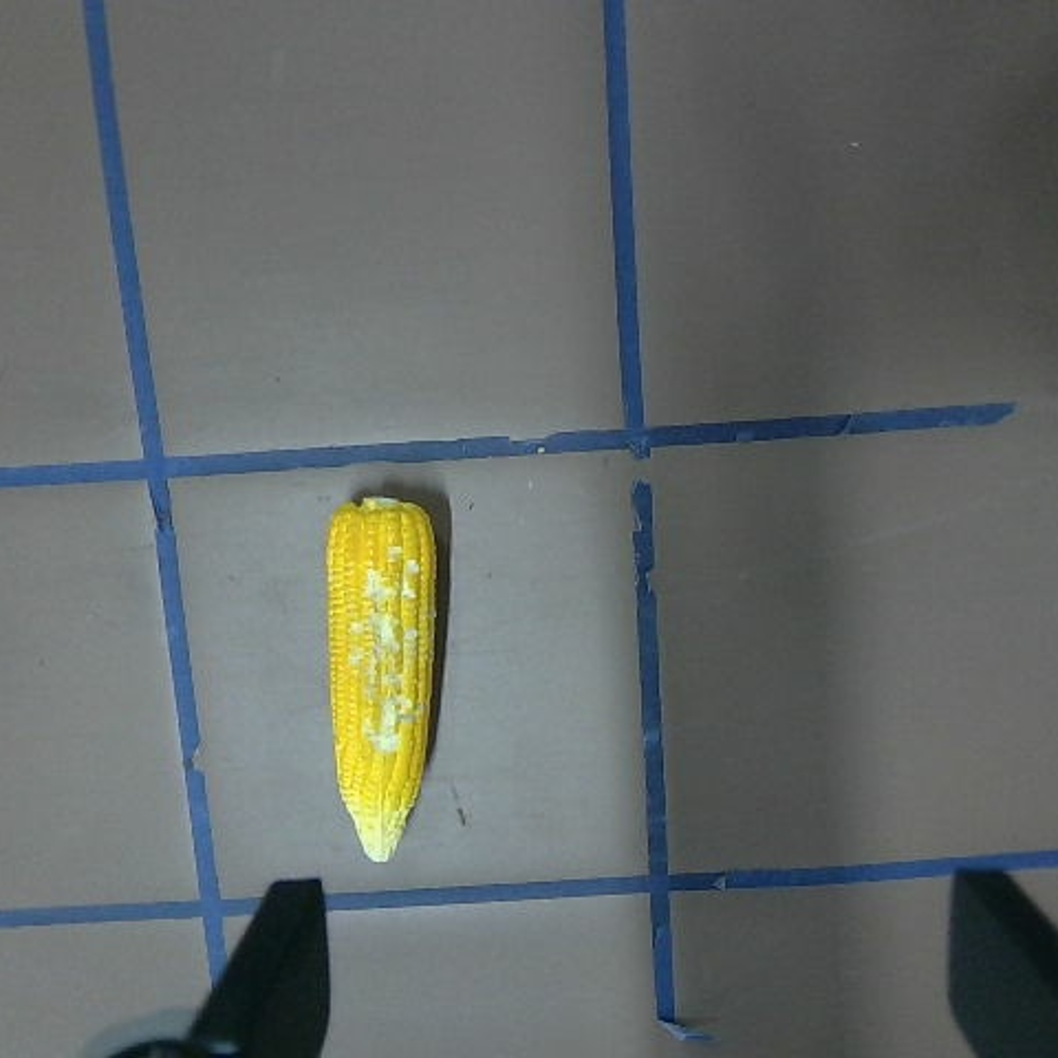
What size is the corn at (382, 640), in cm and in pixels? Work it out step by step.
Real span: about 18.4 cm
Opposite edges: (382, 499), (382, 862)
Apparent span = 862 - 499 = 363 px
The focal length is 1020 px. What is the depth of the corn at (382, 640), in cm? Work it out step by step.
Depth = focal length * real span / apparent span = 1020 * 18.4 / 363 = 51.7 cm
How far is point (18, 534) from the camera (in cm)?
51.3
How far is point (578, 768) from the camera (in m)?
0.53
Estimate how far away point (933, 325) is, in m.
0.49
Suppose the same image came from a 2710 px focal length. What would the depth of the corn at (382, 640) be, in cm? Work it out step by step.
Depth = focal length * real span / apparent span = 2710 * 18.4 / 363 = 137.4 cm
